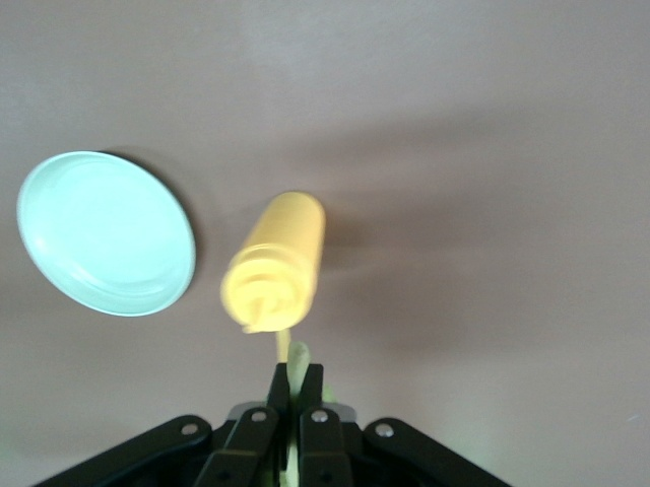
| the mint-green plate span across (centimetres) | 20.1 |
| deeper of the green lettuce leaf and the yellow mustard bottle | yellow mustard bottle |
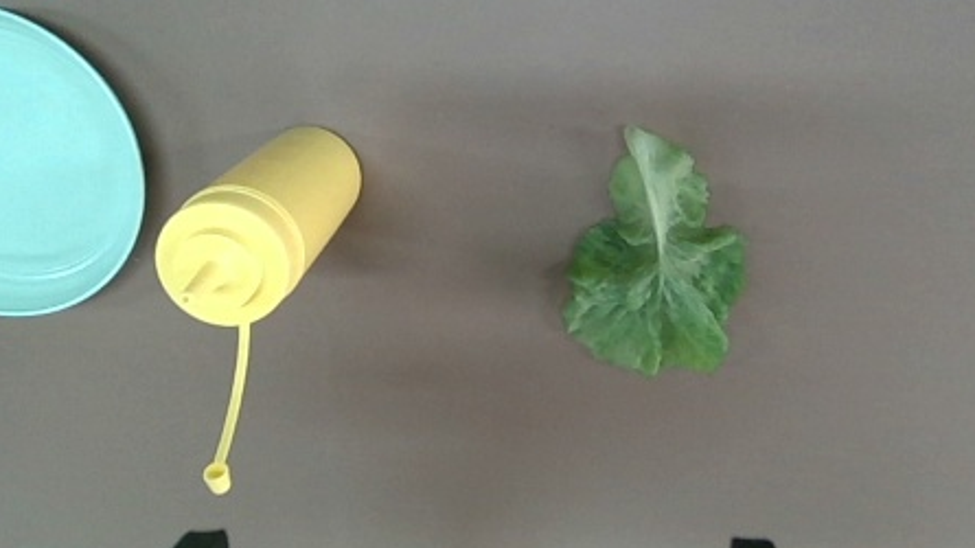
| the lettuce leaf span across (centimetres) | 11.0 |
